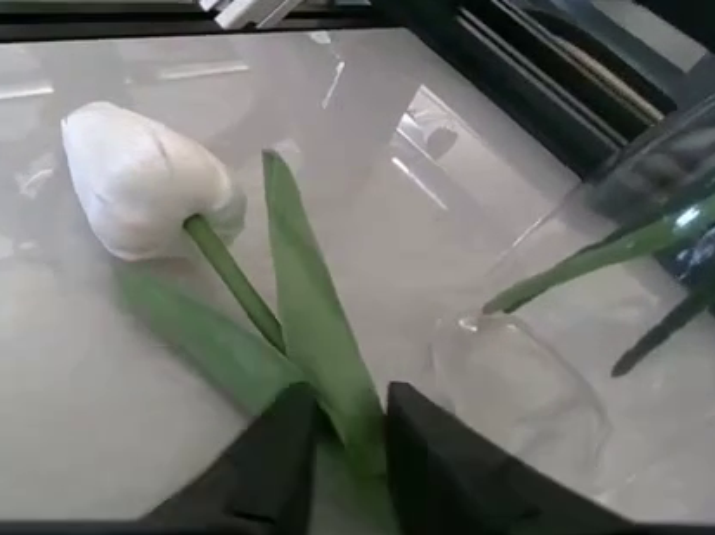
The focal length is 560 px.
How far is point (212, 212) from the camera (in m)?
0.118
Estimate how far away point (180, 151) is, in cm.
11.4
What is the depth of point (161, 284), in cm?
12.2
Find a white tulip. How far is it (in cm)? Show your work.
Position in the image: (146, 174)
Edges: (136, 112), (177, 255)
Size in pixels = √((177 - 136)² + (255 - 112)²) = 149 px
True size ≈ 3.2 cm
Depth = focal length · true size / size in pixels = 560 · 3.2 / 149 = 12.0 cm
